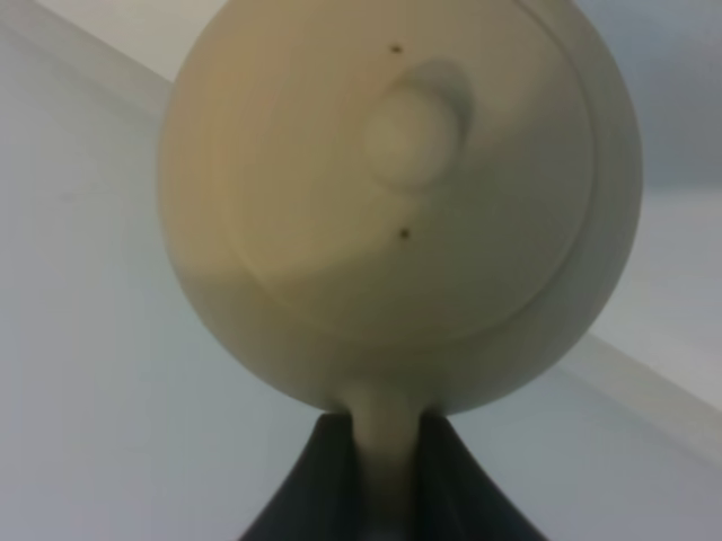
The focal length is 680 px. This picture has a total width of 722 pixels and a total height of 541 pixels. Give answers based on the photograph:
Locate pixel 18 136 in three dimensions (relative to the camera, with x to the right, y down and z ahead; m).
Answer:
(-0.194, -0.076, 0.385)

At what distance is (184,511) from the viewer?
0.379 meters

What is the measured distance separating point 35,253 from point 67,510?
0.146 metres

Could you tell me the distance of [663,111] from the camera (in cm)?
18.8

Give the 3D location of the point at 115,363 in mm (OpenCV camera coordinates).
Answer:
(-139, 50, 381)

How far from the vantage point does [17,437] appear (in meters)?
0.390

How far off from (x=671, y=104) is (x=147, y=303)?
0.942 ft

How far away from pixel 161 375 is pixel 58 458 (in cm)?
7.7

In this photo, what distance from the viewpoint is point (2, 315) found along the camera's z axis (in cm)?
38.5

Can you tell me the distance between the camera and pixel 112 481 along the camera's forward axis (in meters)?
0.384

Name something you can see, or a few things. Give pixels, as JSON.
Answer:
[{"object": "teapot", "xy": [394, 192]}]

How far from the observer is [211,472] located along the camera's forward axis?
378 mm

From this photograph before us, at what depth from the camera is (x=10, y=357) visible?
387mm

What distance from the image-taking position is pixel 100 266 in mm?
381

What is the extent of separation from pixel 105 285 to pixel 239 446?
0.380 feet
